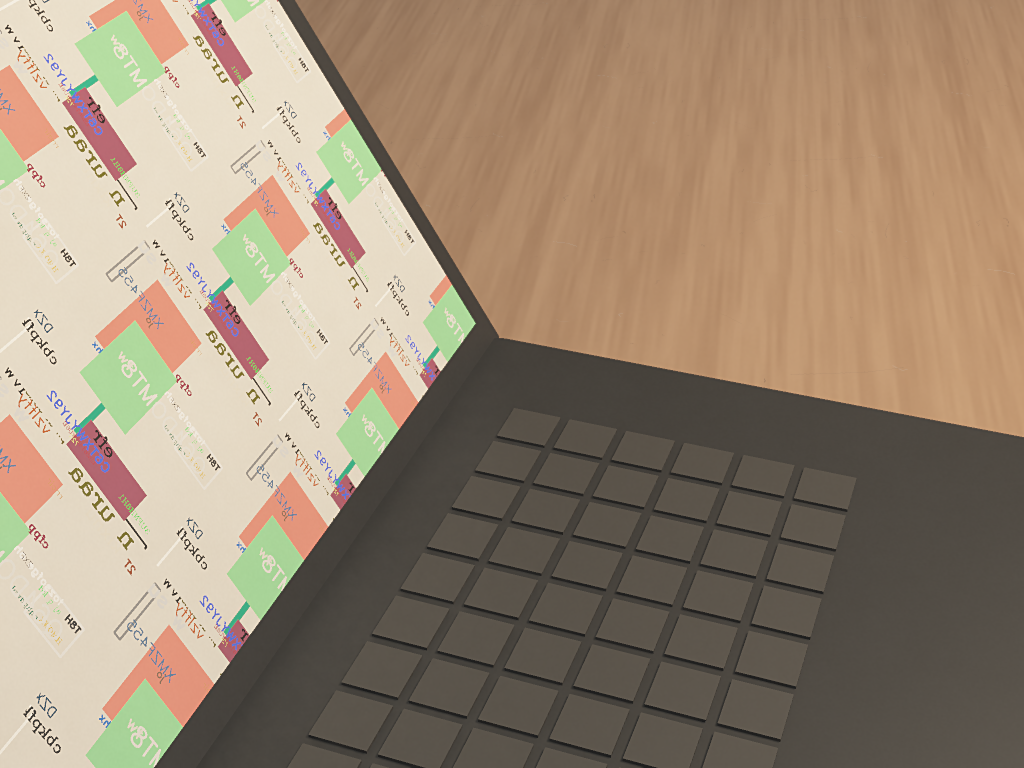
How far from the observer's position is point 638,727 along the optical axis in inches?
14.81

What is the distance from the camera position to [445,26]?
0.803m

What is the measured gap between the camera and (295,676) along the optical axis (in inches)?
15.49

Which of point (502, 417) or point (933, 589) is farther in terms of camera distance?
point (502, 417)

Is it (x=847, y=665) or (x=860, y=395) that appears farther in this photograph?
(x=860, y=395)

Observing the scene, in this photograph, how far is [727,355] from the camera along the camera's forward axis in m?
0.538

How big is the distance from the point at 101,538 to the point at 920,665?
0.694 ft

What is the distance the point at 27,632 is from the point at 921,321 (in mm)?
347

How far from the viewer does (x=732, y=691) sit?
0.386 m

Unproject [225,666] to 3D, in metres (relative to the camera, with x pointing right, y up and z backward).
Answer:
(-0.073, -0.072, -0.384)

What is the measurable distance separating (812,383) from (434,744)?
0.214m

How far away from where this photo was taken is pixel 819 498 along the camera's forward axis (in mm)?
450

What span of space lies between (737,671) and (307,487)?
0.130 meters

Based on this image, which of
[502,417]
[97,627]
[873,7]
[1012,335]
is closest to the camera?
[97,627]

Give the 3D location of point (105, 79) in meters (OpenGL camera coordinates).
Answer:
(-0.109, 0.082, -0.406)

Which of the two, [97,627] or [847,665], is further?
[847,665]

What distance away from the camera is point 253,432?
1.363ft

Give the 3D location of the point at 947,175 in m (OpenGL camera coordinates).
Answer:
(0.189, 0.090, -0.653)

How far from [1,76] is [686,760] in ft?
0.786

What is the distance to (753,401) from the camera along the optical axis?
494mm

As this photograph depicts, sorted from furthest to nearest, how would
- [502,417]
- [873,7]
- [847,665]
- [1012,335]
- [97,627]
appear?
[873,7], [1012,335], [502,417], [847,665], [97,627]

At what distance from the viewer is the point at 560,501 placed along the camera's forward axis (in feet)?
1.478

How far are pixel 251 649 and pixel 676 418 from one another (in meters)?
0.163
